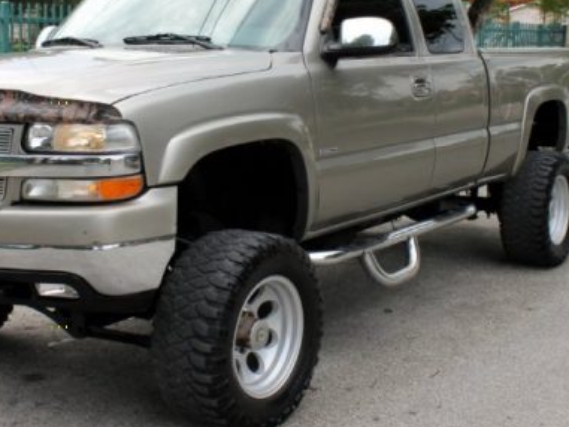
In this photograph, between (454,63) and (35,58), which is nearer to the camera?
(35,58)

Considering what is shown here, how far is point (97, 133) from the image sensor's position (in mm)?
3575

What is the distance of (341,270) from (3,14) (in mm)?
5132

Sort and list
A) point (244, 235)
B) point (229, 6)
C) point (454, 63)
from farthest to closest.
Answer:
point (454, 63) > point (229, 6) > point (244, 235)

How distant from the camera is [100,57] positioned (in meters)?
4.36

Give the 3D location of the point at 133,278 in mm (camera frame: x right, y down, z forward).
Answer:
(-573, 247, 3682)

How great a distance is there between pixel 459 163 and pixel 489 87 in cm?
62

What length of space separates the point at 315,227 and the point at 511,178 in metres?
2.56

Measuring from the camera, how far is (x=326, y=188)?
4.70 meters

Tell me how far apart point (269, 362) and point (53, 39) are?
2.22 m

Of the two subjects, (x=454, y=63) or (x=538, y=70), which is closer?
(x=454, y=63)

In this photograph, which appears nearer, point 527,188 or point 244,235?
point 244,235

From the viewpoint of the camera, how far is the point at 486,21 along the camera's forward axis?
819 inches

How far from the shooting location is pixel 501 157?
21.3 ft

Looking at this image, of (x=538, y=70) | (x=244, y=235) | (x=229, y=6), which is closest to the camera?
(x=244, y=235)

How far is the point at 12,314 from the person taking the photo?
5907mm

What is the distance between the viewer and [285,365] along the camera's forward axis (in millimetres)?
4303

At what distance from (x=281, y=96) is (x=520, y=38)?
62.8 feet

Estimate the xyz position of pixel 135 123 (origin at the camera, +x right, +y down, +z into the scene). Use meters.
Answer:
(-0.56, -0.34, 3.63)

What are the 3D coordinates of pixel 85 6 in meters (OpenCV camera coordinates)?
(-1.14, -1.19, 5.50)

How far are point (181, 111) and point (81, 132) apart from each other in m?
0.45

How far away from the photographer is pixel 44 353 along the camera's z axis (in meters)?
5.21

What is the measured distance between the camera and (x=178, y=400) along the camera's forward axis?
392 centimetres
